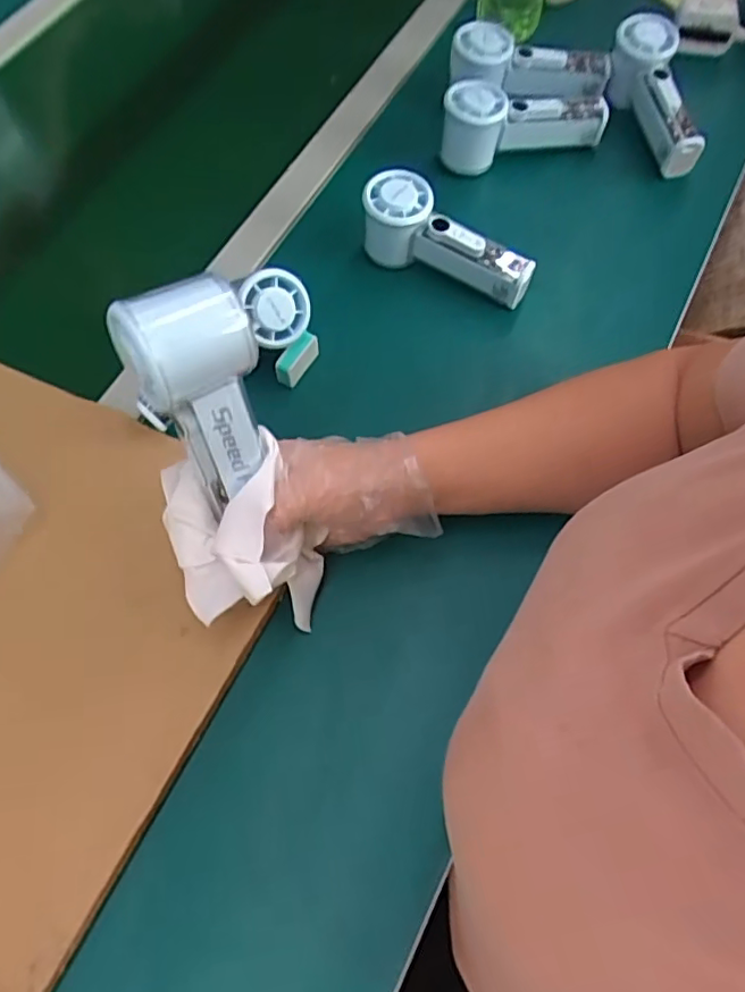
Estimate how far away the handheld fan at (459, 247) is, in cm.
55.9
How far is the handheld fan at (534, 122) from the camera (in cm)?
62.2
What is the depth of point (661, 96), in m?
0.599
